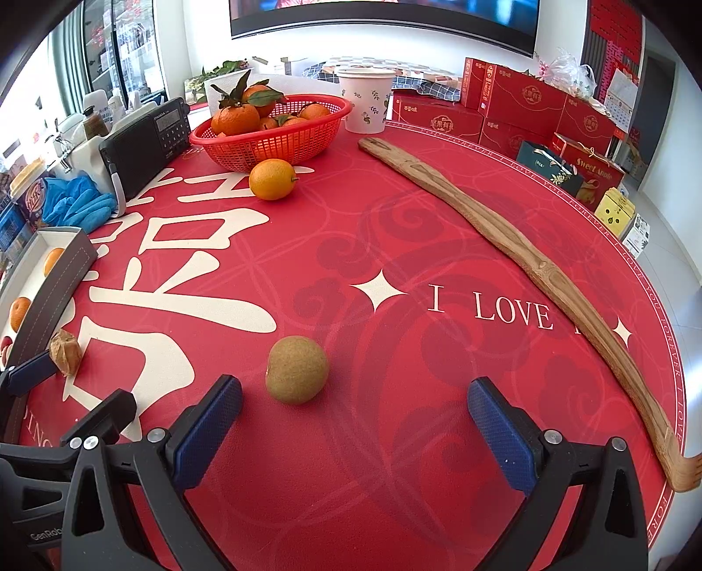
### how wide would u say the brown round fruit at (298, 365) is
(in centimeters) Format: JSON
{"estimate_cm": 2.3}

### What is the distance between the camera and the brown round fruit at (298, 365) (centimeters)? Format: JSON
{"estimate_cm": 9.6}

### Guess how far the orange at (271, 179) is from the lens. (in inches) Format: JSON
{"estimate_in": 6.9}

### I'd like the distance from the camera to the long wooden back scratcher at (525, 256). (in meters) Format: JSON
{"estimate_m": 0.154}

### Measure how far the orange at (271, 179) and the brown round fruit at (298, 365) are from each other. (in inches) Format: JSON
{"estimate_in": 5.6}

